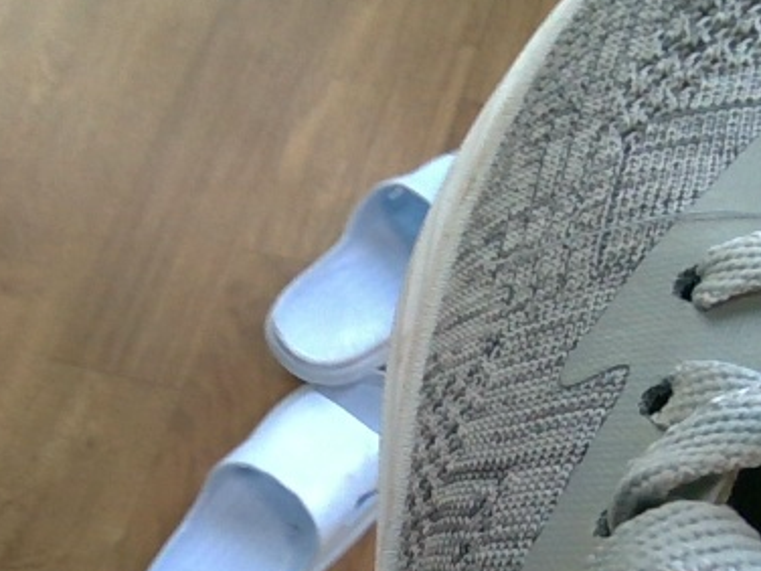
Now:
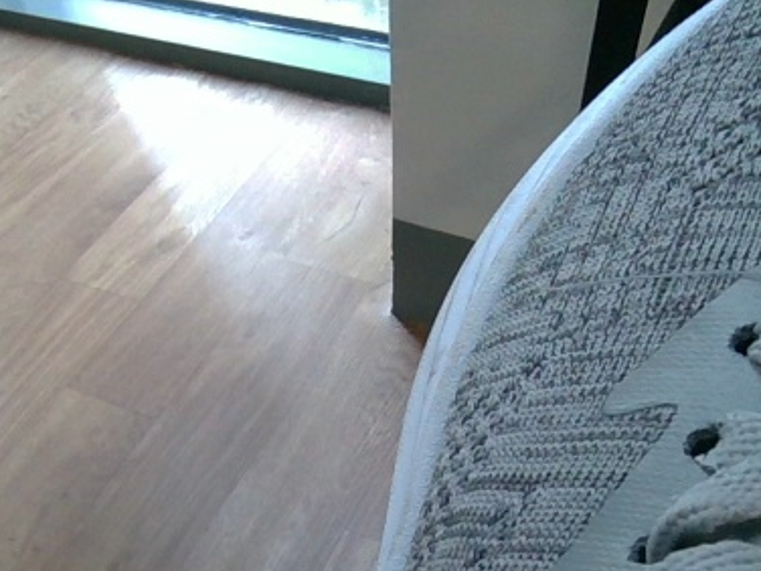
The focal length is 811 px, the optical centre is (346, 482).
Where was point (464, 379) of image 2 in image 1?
moved
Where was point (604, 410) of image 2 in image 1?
moved
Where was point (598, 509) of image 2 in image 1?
moved
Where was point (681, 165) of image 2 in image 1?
moved
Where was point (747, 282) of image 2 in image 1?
moved
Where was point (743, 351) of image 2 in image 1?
moved
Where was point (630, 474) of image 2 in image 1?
moved
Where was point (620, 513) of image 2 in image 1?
moved
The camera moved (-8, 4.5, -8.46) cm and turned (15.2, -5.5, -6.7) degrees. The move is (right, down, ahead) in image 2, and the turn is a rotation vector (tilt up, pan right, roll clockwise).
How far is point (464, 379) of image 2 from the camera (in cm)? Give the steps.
Same point in image 1: it moved, so can't triangulate
Estimated depth ~ 11.8 cm
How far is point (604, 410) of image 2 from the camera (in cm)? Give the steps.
Same point in image 1: it moved, so can't triangulate
Estimated depth ~ 9.7 cm
